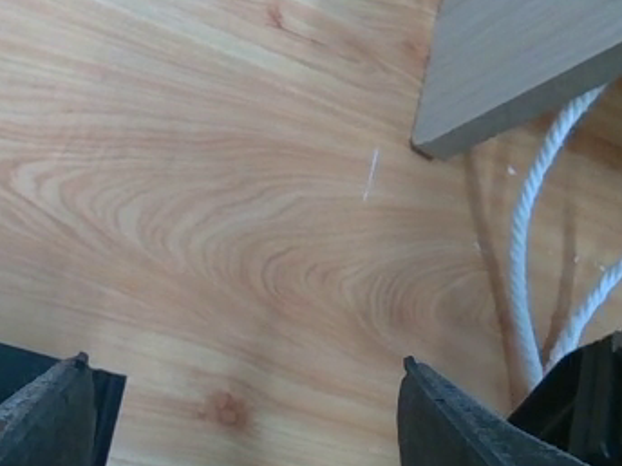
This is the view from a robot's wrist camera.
What's the camera's distance to the point at (120,309) in mm? Digits only.

232

Tell me whether the point at (192,333) is closer to the camera than the point at (566,165). (yes/no)

yes

How far from the camera would you say the point at (563,35) is in mm? Digits only.

250

What distance separates the point at (577,248) from the camera in mm? Digits only.

340

Tell me if the point at (47,430) is farther away than the point at (67,111). (yes/no)

no

Distance between the point at (67,111) and the point at (566,165) please
(in mm) Digits only.

215

